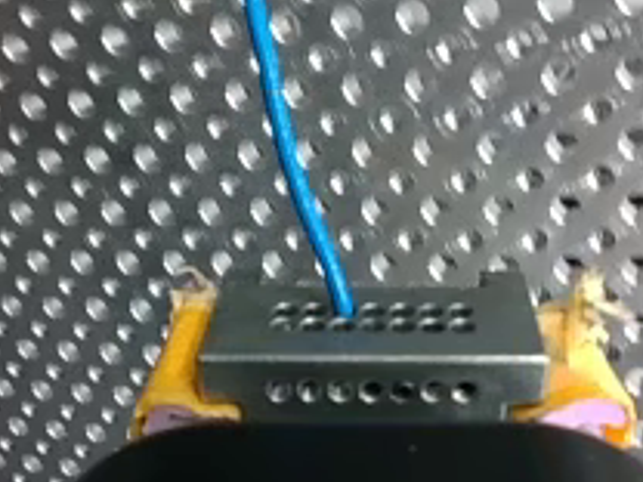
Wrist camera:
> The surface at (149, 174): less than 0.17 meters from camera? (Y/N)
N
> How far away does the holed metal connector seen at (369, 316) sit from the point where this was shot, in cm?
12.1
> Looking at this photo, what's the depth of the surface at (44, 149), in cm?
33.2
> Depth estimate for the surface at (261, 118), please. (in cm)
29.3
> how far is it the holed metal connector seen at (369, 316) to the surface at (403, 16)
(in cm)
16.1
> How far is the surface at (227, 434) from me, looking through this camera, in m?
0.086
